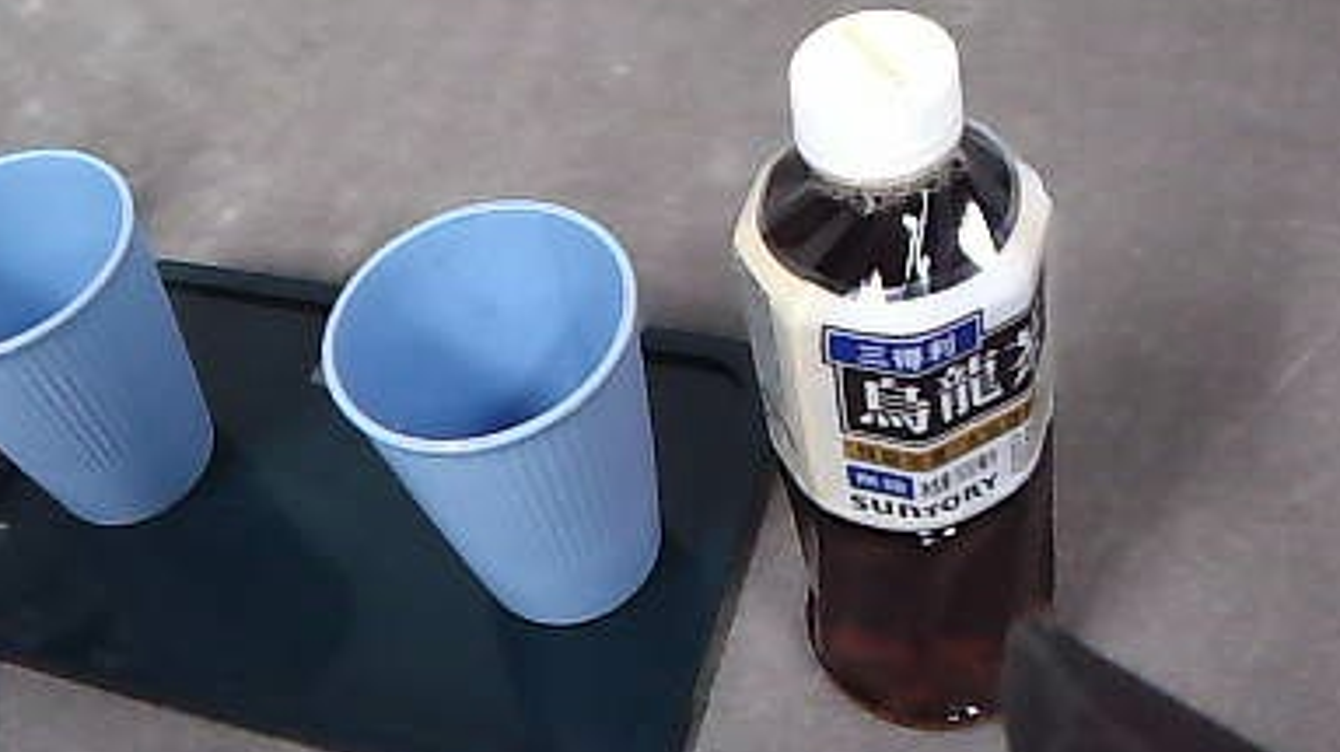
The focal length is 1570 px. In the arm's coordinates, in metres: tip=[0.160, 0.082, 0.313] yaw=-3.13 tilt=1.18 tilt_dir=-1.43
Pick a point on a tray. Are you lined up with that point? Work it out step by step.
Tray: at (295, 603)
Where the gripper would land, going straight down: below the picture
Offset right in the picture ≈ -0.147 m
Offset up in the picture ≈ 0.211 m
Picture right, in the arm's axes = (cos(yaw), sin(yaw)) = (cos(-3.13), sin(-3.13)) = (-1.000, -0.012)
Picture up, in the arm's axes = (-sin(yaw), cos(yaw)) = (0.012, -1.000)
Move = offset right × picture right + offset up × picture up = -0.147 × (-1.000, -0.012) + 0.211 × (0.012, -1.000) = (0.150, -0.209) m
Target = tip + move = (0.160, 0.082) + (0.150, -0.209) = (0.310, -0.127) m
Distance to move = √(0.150² + (-0.209)²) = 0.257 m
Lined up (within 0.02 m)? 0.257 ≥ 0.02, so no
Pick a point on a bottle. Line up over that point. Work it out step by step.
Bottle: at (893, 232)
Where the gripper would land, going straight down: below the picture
Offset right in the picture ≈ 0.044 m
Offset up in the picture ≈ 0.154 m
Picture right, in the arm's axes = (cos(yaw), sin(yaw)) = (cos(-3.13), sin(-3.13)) = (-1.000, -0.012)
Picture up, in the arm's axes = (-sin(yaw), cos(yaw)) = (0.012, -1.000)
Move = offset right × picture right + offset up × picture up = 0.044 × (-1.000, -0.012) + 0.154 × (0.012, -1.000) = (-0.042, -0.155) m
Target = tip + move = (0.160, 0.082) + (-0.042, -0.155) = (0.118, -0.073) m
Distance to move = √((-0.042)² + (-0.155)²) = 0.161 m
Lined up before moving (within 0.02 m)? 0.161 ≥ 0.02, so no
